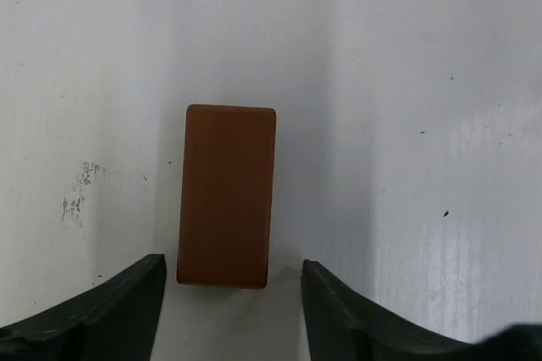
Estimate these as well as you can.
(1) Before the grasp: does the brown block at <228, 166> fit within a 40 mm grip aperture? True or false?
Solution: True.
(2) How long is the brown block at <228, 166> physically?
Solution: Approximately 58 mm.
